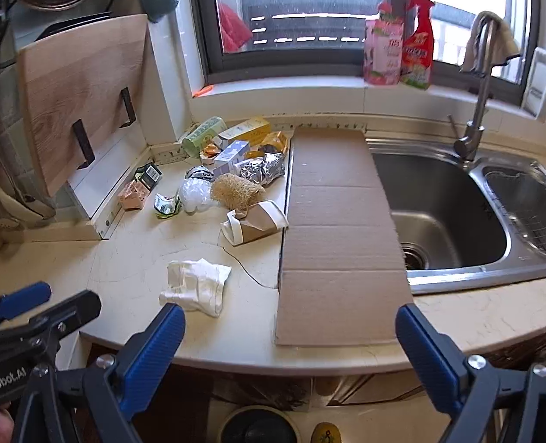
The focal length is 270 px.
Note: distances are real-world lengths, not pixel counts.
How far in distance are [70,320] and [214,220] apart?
326mm

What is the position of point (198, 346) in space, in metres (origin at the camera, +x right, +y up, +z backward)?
(-0.089, -0.145, -0.278)

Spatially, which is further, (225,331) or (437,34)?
(437,34)

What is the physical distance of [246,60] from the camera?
2.171 ft

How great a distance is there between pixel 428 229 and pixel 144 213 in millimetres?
674

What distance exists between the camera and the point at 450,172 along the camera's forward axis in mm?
533

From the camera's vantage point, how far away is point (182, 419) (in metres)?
0.584

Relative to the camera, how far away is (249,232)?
0.372 meters

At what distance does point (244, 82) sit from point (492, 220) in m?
0.688

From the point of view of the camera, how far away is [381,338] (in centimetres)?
25.3

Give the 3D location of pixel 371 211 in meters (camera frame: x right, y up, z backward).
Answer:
(0.155, 0.017, -0.398)

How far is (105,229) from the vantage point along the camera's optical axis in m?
0.438

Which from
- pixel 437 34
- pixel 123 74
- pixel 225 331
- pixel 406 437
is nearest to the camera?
pixel 225 331

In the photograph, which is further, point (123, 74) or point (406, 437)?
point (406, 437)

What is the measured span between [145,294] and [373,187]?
40.8 centimetres

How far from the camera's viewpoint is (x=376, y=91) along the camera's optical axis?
561 millimetres

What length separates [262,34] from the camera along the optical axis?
625mm

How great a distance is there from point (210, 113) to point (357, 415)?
107.8cm

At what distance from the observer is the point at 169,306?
0.108 meters

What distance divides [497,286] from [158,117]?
2.406 feet

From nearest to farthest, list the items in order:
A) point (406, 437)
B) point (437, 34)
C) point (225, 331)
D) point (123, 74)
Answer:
point (225, 331) → point (123, 74) → point (437, 34) → point (406, 437)

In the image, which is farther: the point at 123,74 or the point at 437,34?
the point at 437,34

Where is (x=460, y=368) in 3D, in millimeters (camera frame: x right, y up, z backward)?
(60, -47, -59)
